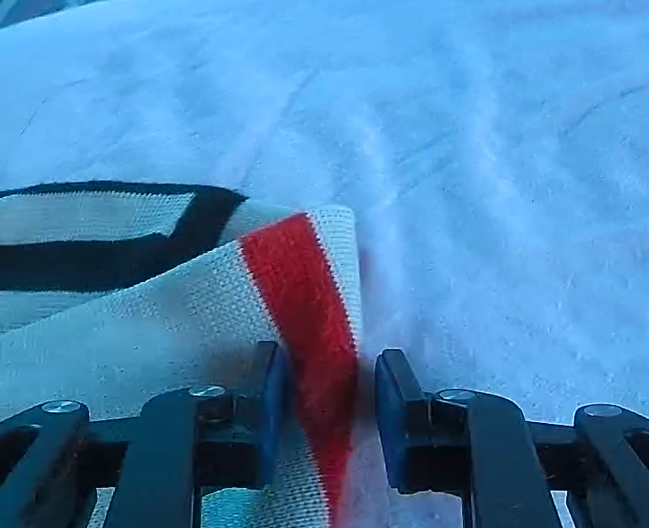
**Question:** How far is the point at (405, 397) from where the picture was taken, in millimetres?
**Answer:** 106 millimetres

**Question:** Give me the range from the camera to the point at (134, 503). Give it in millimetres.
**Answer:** 69 millimetres

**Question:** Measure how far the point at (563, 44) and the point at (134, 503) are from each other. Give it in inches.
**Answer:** 9.3 inches

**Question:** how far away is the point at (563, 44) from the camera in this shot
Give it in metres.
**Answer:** 0.243 metres

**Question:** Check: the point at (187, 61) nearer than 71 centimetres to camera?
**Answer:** Yes

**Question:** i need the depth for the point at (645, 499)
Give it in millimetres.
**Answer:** 65 millimetres

